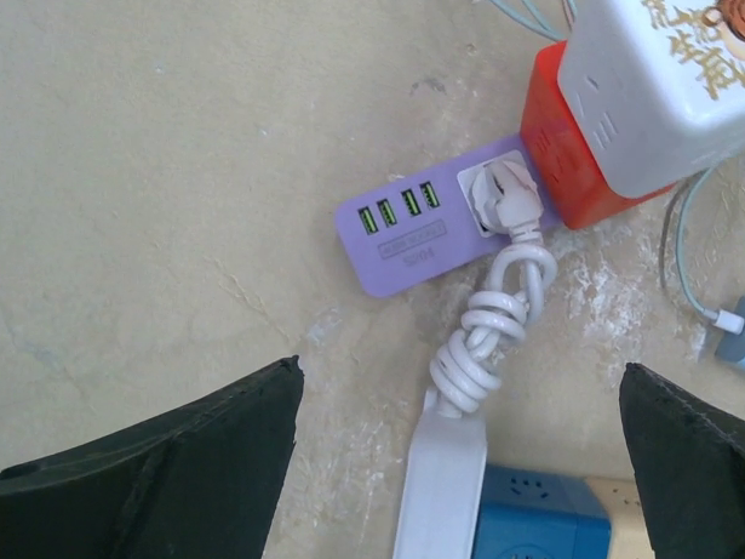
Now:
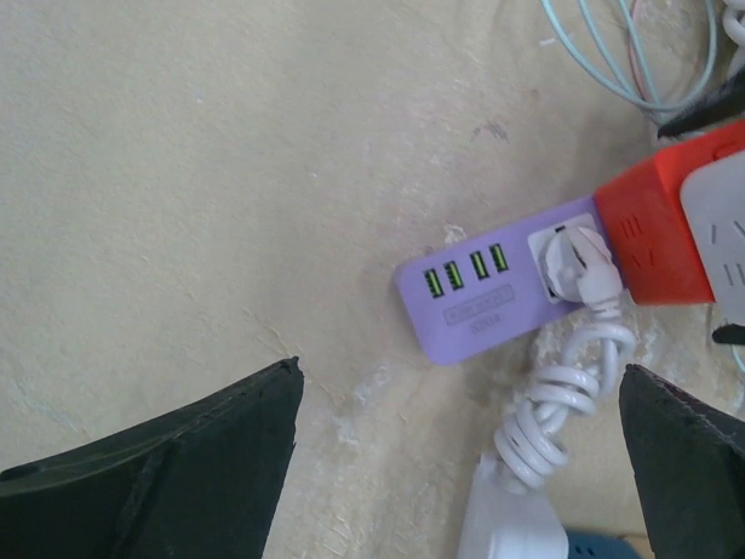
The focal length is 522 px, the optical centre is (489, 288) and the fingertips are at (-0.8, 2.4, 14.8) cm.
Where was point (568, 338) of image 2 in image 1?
[492, 263]
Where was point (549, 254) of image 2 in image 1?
[475, 187]
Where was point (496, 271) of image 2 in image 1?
[428, 207]
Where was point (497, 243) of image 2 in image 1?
[427, 181]
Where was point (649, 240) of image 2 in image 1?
[555, 147]
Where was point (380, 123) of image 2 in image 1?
[324, 82]
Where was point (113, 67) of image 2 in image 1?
[83, 44]
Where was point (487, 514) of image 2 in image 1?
[428, 442]
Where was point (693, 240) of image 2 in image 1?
[575, 122]
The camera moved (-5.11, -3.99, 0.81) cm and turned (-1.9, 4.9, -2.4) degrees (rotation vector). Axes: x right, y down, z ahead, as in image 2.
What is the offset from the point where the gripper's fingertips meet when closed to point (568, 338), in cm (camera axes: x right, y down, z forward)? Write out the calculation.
In image 1: (492, 263)
Lens distortion: small
Corrected for the turn = (492, 263) rotated by (1.9, -4.9, 2.4) degrees = (449, 245)
Shift in x = 449 - 568 = -119 px
Pixels from centre = 449 - 489 = -40 px
Depth = (focal length * move right - pixels from centre * move ahead) / shift = (522 * (-5.11) - (-40) * 0.81) / (-119) = (-2667.42 - (-32.4)) / (-119) = -2635.02 / (-119) = 22.1 cm
Right of the camera = (x - centre x) * depth / focal length = (568 - 489) * 22.1 / 522 = 3.3 cm
Down from the camera = (y - centre y) * depth / focal length = (338 - 288) * 22.1 / 522 = 2.1 cm
From the fingertips = (right, down, depth) - fingertips = (3.3, 2.1, 22.1) - (-0.8, 2.4, 14.8) = (4.1, -0.3, 7.3) cm
Would the fingertips close on that exact spot? no
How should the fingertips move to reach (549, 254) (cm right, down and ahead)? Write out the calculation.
In image 1: (475, 187)
Lens distortion: small
Corrected for the turn = (475, 187) rotated by (1.9, -4.9, 2.4) degrees = (435, 167)
Shift in x = 435 - 549 = -114 px
Pixels from centre = 435 - 489 = -54 px
Depth = (focal length * move right - pixels from centre * move ahead) / shift = (522 * (-5.11) - (-54) * 0.81) / (-114) = (-2667.42 - (-43.74)) / (-114) = -2623.68 / (-114) = 23.0 cm
Right of the camera = (x - centre x) * depth / focal length = (549 - 489) * 23.0 / 522 = 2.6 cm
Down from the camera = (y - centre y) * depth / focal length = (254 - 288) * 23.0 / 522 = -1.5 cm
From the fingertips = (right, down, depth) - fingertips = (2.6, -1.5, 23.0) - (-0.8, 2.4, 14.8) = (3.4, -3.9, 8.2) cm
Would the fingertips close on that exact spot? no
